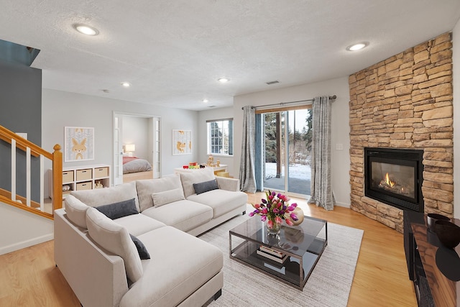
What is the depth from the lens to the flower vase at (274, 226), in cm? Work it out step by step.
Edges: (266, 226), (281, 226)
Actual size across the line of sight ≈ 16.2 cm
Apparent size = 281 − 266 = 15 px
Focal length ≈ 210 px
Distance from the camera = focal length × actual size / apparent size = 210 × 16.2 / 15 = 226.8 cm
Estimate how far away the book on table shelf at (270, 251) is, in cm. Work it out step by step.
Edges: (259, 247), (284, 256)
Actual size across the line of sight ≈ 27.7 cm
Apparent size = √((284 − 259)² + (256 − 247)²) = 27 px
Distance from the camera = focal length × actual size / apparent size = 210 × 27.7 / 27 = 215.4 cm
